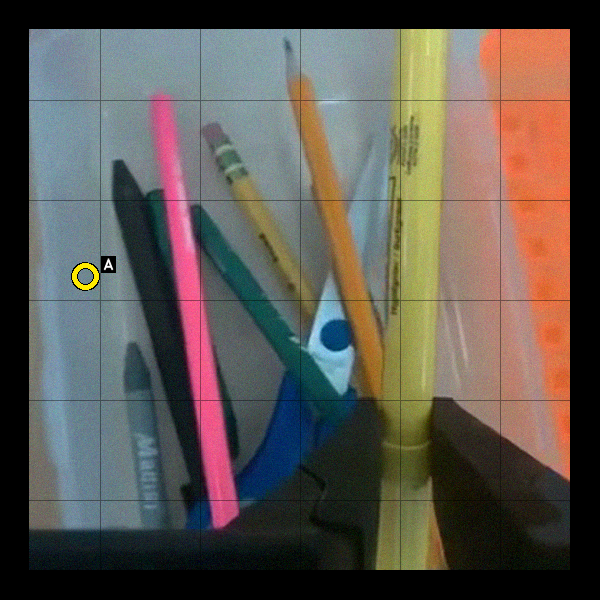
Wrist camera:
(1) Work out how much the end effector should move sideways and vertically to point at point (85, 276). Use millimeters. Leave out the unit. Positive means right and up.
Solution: -95, 12
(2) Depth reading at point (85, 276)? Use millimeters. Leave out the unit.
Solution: 170
